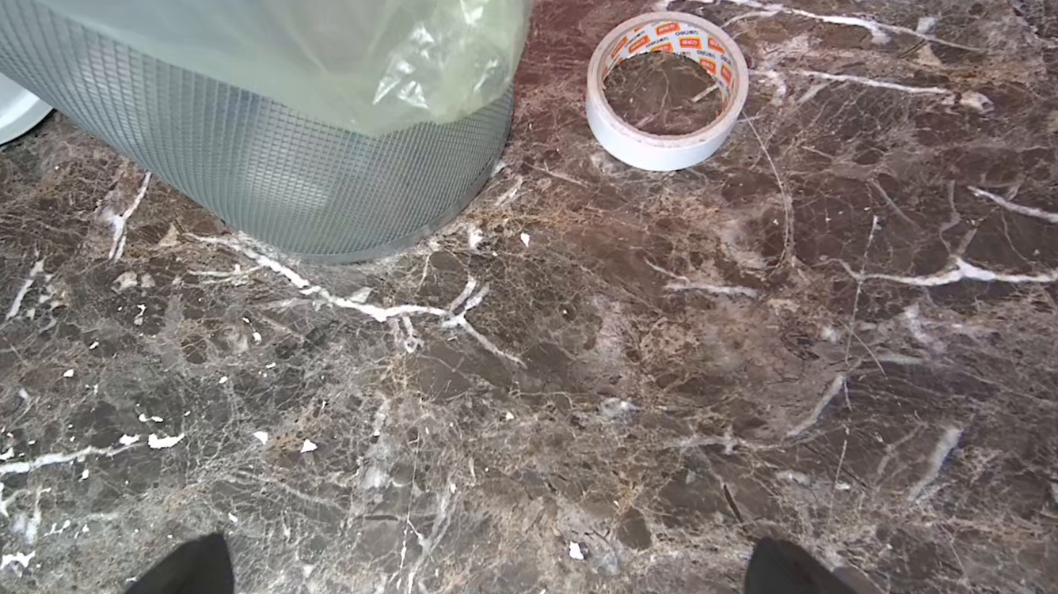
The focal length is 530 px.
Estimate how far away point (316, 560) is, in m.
0.27
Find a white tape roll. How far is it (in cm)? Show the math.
Location: (683, 34)
Opposite edges: (587, 91), (747, 91)
Size in the image = 747 - 587 = 160 px
Physical size ≈ 9.1 cm
Distance = focal length * physical size / size in the image = 530 * 9.1 / 160 = 30.1 cm
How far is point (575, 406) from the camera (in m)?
0.28
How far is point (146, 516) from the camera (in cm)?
29.0
